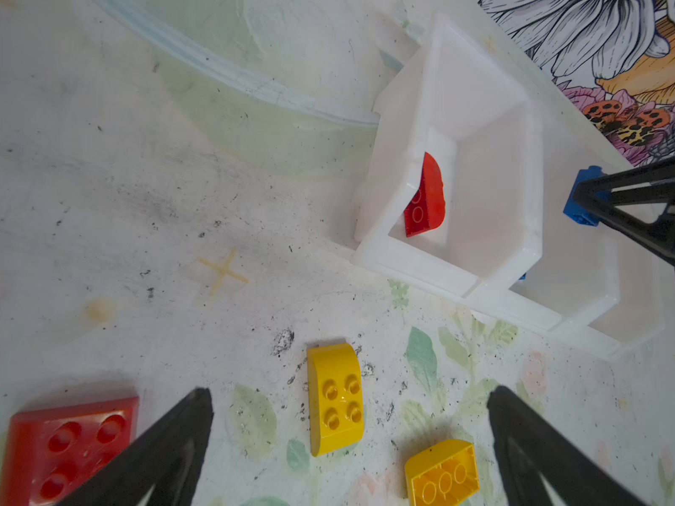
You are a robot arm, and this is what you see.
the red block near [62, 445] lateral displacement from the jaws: Left 0.126 m
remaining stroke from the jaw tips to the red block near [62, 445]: 0.015 m
